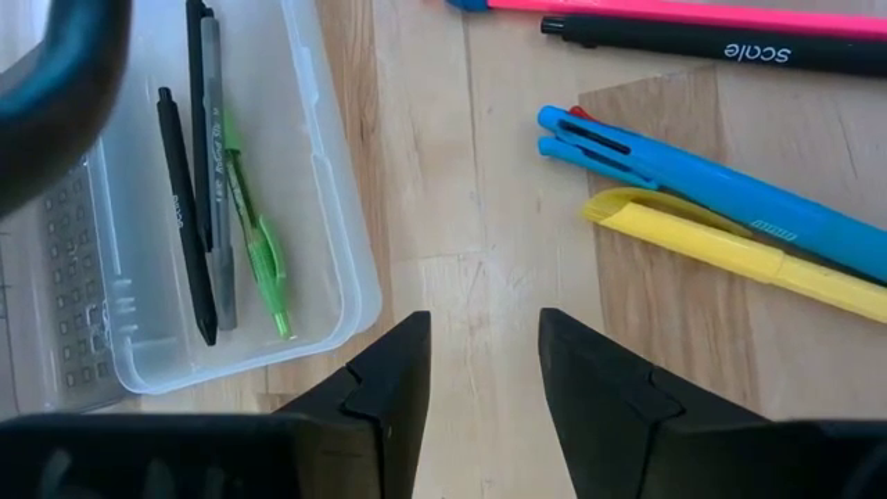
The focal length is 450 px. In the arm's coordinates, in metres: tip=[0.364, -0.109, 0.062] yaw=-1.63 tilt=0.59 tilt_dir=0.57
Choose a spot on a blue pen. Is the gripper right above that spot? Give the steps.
Blue pen: at (700, 190)
Going straight down, the gripper lands at: (540, 322)
Gap right in the picture ≈ 0.056 m
Gap up in the picture ≈ 0.042 m
Picture right, in the arm's axes = (cos(yaw), sin(yaw)) = (cos(-1.63), sin(-1.63)) = (-0.059, -0.998)
Picture up, in the arm's axes = (-sin(yaw), cos(yaw)) = (0.998, -0.059)
Move = gap right × picture right + gap up × picture up = 0.056 × (-0.059, -0.998) + 0.042 × (0.998, -0.059) = (0.039, -0.058) m
Goal = tip + move = (0.364, -0.109) + (0.039, -0.058) = (0.403, -0.167) m
Length of the move = √(0.039² + (-0.058)²) = 0.070 m
Lined up (within 0.02 m)? 0.070 ≥ 0.02, so no
